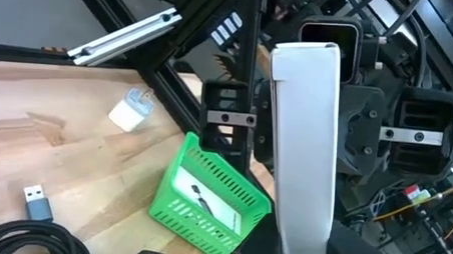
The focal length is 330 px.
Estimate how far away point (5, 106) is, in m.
0.280
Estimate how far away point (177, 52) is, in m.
0.484
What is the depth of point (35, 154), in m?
0.277
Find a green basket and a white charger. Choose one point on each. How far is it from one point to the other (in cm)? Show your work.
Green basket: at (176, 211), depth ≈ 33.2 cm
White charger: at (131, 111), depth ≈ 37.4 cm
Gap in the image plane ≈ 12.8 cm
Depth gap = 37.4 − 33.2 = 4.2 cm
Total distance = √(gap in the image plane² + depth gap²) = √(12.8² + 4.2²) = 13.5 cm
